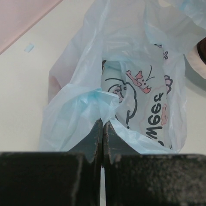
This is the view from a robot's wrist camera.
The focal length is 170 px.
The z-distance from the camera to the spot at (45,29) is 22.7 inches.
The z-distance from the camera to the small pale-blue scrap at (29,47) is 21.9 inches.
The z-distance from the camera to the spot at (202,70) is 13.7 inches.
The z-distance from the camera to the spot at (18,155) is 1.4 inches.
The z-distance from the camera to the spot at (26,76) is 20.0 inches.
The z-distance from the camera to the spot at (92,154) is 3.1 inches.
